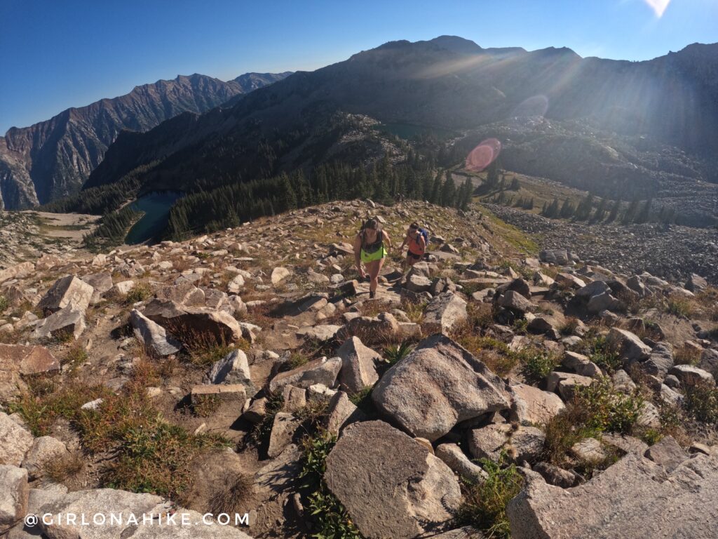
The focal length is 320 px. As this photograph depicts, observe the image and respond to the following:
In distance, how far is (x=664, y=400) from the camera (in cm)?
686

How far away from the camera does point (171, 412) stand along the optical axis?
5.66 m

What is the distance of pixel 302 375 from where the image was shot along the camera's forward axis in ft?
20.2

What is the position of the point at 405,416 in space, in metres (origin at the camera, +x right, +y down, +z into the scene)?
(0.73, 2.29, 4.94)

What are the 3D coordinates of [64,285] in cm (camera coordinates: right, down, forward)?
(-831, 47, 896)

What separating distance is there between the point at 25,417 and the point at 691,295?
25.4 metres

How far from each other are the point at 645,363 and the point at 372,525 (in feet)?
27.0

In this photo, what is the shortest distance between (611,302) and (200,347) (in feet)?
43.8

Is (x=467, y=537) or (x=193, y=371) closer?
(x=467, y=537)

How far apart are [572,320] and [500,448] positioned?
7.18 m

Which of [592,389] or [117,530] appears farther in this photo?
[592,389]

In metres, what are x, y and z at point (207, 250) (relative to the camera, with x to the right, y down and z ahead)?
(-8.44, -1.04, 17.70)

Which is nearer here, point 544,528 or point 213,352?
point 544,528

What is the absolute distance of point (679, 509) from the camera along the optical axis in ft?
12.6

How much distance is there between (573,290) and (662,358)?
4.40m

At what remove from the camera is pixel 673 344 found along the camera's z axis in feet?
33.3

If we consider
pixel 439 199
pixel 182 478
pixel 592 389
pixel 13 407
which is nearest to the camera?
pixel 182 478

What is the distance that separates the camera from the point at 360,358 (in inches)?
250

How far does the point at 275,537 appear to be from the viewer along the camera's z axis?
12.5 ft

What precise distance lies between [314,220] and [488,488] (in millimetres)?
23934

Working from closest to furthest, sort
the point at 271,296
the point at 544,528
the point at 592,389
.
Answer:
the point at 544,528 → the point at 592,389 → the point at 271,296

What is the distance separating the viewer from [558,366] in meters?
7.80

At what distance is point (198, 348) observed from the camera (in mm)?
7273
